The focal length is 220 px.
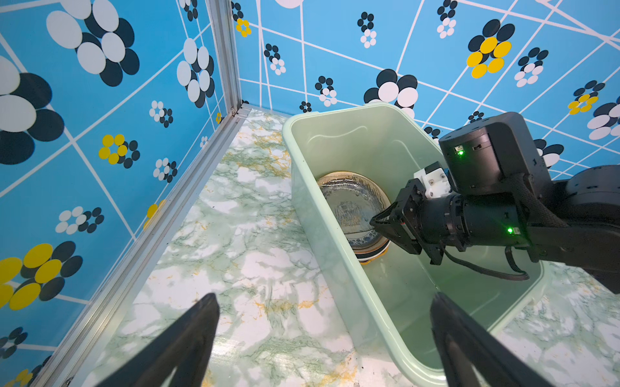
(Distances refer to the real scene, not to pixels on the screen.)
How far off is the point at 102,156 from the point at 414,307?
22.26 inches

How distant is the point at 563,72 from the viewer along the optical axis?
1.712ft

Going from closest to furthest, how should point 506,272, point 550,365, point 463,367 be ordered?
point 463,367
point 506,272
point 550,365

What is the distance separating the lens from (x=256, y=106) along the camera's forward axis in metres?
0.690

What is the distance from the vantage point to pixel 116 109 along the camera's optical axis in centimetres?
32.8

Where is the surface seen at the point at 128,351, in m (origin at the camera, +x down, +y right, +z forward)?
(0.220, -0.266, 0.301)

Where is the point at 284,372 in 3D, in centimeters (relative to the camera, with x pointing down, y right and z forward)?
(26.1, -5.2, 31.6)

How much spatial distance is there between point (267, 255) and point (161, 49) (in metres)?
0.397

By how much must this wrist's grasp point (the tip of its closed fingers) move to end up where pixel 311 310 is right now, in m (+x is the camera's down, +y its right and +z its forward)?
(0.154, -0.015, 0.274)

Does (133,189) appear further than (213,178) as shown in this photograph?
No

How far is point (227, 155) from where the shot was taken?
535mm

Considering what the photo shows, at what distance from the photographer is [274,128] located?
624mm

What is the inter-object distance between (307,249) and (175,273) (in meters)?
0.230

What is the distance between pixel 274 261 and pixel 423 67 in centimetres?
55.9

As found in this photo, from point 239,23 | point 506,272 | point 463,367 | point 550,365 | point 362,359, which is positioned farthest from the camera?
point 239,23

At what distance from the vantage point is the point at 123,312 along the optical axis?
0.328 meters

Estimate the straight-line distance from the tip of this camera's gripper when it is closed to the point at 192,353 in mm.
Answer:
51

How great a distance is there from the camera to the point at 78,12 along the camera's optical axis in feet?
0.845

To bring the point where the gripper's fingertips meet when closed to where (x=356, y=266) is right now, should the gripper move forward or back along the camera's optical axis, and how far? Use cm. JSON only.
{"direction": "forward", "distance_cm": 13.7}

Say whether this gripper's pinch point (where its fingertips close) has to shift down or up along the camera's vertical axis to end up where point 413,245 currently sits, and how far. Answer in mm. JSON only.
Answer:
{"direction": "down", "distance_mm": 28}

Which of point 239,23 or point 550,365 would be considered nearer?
point 550,365

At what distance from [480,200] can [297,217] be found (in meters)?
0.330

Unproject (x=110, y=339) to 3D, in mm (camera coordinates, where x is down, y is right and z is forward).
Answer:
(207, -295, 305)

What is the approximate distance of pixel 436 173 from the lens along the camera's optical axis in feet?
1.033

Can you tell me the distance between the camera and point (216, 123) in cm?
62.4

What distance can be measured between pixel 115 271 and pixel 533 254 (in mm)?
588

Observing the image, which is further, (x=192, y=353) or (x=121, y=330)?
(x=121, y=330)
